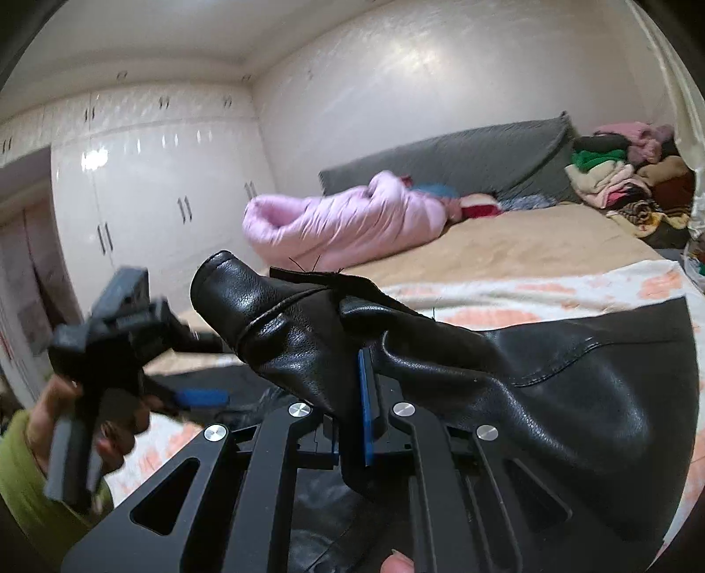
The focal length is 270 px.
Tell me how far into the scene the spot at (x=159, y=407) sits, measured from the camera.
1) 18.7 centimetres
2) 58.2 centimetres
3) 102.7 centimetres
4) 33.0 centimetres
1
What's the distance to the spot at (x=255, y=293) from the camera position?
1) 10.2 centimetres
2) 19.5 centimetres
1
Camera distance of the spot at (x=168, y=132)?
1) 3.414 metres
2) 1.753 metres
2
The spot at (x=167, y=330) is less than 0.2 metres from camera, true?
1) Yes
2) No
1
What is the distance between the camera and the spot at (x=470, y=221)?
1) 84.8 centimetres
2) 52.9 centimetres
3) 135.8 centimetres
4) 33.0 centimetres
3
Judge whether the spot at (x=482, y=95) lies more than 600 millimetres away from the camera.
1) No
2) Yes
2
